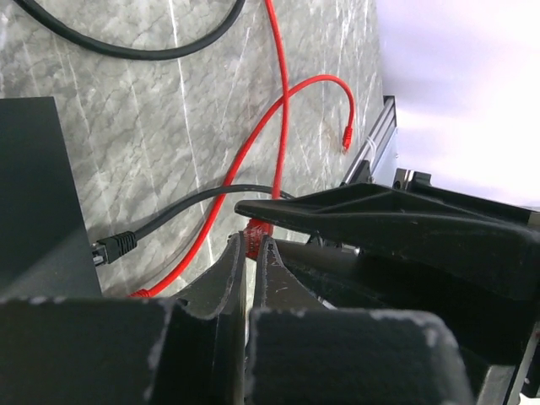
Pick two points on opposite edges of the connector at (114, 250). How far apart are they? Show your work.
Physical size ≈ 1.4 cm
Edges: (110, 236), (117, 258)
Apparent size = √((117 - 110)² + (258 - 236)²) = 23 px
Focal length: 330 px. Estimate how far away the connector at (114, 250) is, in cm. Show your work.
Distance from the camera = focal length · physical size / apparent size = 330 · 1.4 / 23 = 20.1 cm
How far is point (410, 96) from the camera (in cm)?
65.3
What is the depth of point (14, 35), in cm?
15.0
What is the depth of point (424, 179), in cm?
18.0
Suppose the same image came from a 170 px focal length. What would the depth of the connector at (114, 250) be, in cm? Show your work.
Distance from the camera = focal length · physical size / apparent size = 170 · 1.4 / 23 = 10.3 cm
